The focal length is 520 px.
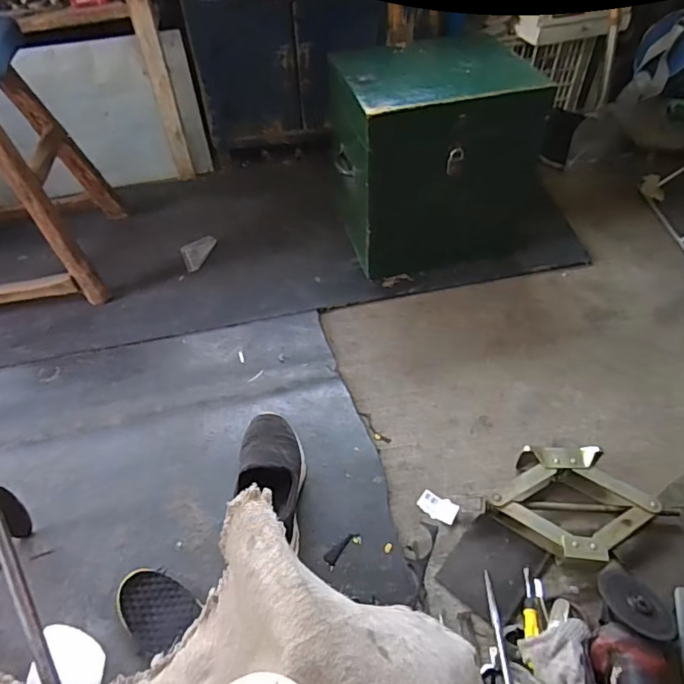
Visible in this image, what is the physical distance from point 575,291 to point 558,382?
222 mm

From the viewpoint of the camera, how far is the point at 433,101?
0.834 m

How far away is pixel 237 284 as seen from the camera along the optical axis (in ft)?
3.601

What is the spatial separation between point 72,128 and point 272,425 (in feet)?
2.742

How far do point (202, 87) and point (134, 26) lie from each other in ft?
0.599

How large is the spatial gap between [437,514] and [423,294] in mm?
445

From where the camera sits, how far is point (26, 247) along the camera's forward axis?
1169 mm

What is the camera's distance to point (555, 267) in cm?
108.5

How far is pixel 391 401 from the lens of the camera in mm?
930

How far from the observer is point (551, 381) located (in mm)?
935

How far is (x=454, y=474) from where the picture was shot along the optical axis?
0.843 m

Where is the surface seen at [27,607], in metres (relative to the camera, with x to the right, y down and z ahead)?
(-0.381, 0.322, 0.634)

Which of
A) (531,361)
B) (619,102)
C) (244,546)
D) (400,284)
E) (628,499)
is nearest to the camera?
(244,546)

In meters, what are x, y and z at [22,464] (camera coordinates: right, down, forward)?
(-0.509, 0.195, 0.833)

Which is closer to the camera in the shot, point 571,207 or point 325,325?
point 325,325

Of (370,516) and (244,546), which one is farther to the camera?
(370,516)

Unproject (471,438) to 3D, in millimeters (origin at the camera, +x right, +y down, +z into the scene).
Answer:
(218, 163, 883)

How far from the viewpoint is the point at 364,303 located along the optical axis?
106.0cm

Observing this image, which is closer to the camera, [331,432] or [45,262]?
[331,432]

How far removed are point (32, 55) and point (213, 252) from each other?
511mm

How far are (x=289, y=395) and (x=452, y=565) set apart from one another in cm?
38.2

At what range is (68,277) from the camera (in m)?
1.022

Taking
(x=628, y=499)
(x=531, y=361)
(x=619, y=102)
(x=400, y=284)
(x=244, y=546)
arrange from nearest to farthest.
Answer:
1. (x=244, y=546)
2. (x=628, y=499)
3. (x=531, y=361)
4. (x=400, y=284)
5. (x=619, y=102)
